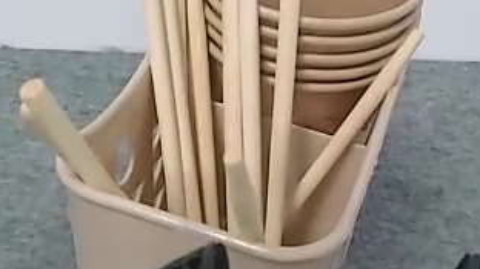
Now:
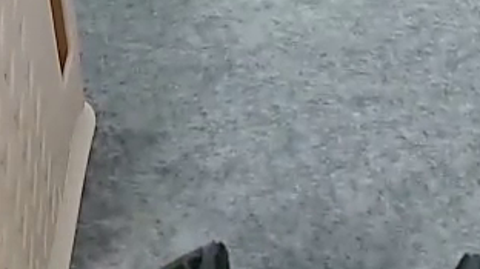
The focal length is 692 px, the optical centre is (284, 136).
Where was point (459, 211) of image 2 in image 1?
out of view
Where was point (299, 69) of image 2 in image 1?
out of view
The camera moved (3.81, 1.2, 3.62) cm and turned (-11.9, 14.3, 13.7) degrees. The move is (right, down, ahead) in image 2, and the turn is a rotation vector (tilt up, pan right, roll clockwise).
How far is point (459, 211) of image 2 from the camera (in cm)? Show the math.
In image 1: out of view, so can't triangulate
Depth ≈ 30.8 cm
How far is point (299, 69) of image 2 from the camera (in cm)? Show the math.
In image 1: out of view, so can't triangulate
Depth ≈ 36.0 cm
